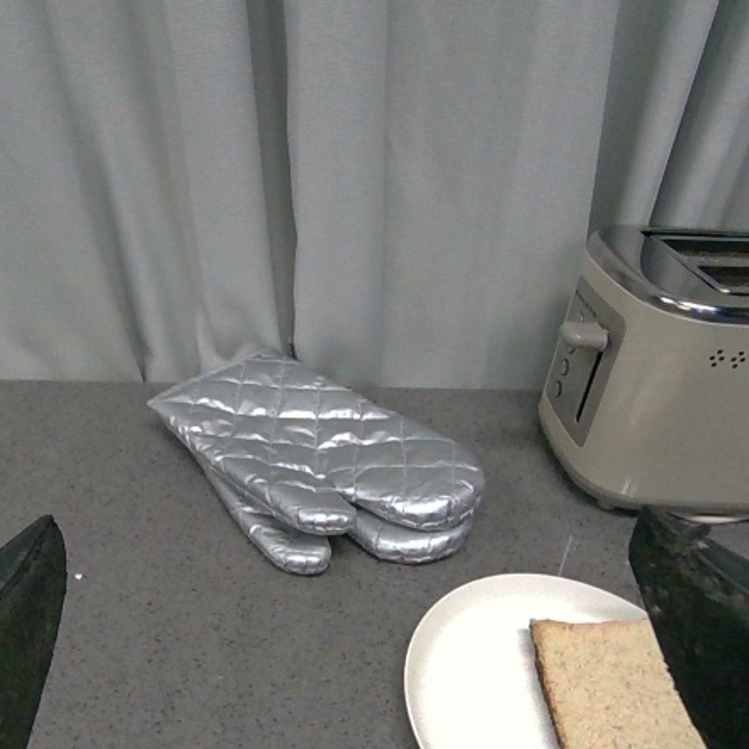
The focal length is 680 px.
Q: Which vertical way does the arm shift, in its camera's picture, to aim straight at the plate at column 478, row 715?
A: down
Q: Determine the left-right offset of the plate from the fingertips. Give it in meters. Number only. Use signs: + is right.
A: +0.106
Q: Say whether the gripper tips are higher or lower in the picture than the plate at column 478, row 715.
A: higher
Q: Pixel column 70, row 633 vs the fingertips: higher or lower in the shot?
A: lower
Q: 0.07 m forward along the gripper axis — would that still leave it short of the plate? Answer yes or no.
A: yes
